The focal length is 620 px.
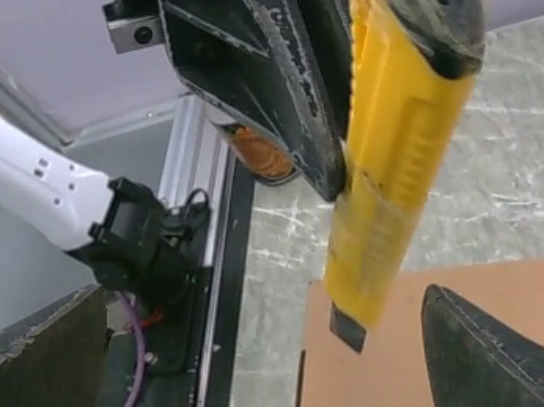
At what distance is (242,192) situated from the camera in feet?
2.304

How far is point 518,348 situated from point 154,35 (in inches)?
5.83

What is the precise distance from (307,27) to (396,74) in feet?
0.168

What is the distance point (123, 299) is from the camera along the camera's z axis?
2.121ft

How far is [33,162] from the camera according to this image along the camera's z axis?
19.85 inches

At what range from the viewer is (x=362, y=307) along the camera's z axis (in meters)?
0.182

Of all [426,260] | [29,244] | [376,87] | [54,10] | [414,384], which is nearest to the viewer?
[376,87]

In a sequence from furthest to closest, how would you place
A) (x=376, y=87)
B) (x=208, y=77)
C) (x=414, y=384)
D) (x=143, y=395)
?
(x=143, y=395) → (x=414, y=384) → (x=208, y=77) → (x=376, y=87)

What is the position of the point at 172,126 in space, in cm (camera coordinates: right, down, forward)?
(-13.2, -10.1, 82.3)

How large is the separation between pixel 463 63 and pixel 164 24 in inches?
4.45

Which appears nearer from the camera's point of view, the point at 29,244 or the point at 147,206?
the point at 147,206

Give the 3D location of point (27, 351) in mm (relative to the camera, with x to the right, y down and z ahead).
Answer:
(-41, 25, 102)

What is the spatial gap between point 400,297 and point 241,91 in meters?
0.326

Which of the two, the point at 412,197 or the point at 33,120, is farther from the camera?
the point at 33,120

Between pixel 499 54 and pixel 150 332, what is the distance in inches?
18.37

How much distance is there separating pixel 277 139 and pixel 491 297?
0.325 meters

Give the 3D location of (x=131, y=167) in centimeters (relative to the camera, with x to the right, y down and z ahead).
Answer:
(-18.4, -4.7, 81.4)

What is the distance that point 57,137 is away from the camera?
2.925ft

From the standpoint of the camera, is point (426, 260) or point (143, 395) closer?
point (426, 260)

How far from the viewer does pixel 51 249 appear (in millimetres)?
788

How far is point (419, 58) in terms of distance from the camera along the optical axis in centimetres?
10.4

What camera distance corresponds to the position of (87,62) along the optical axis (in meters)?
0.810

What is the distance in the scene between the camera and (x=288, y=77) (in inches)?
6.05
